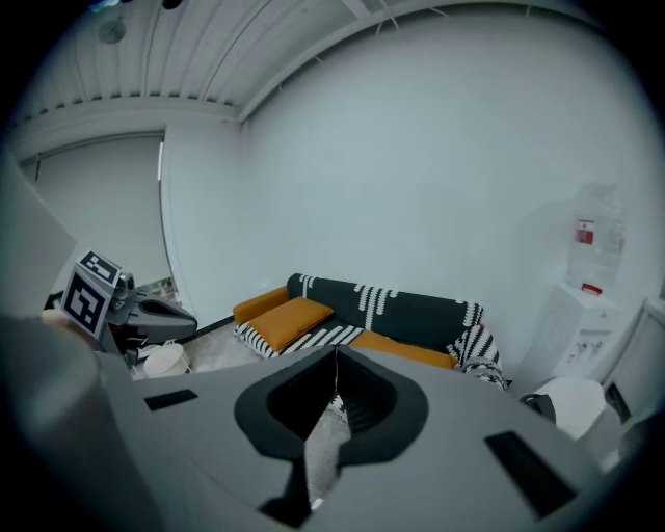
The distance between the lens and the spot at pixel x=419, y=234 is thirty-one inches.
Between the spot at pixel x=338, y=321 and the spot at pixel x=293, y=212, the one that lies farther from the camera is the spot at pixel x=293, y=212.
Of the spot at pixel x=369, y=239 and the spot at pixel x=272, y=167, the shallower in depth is the spot at pixel x=369, y=239.
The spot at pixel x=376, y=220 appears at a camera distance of thirty-six inches.
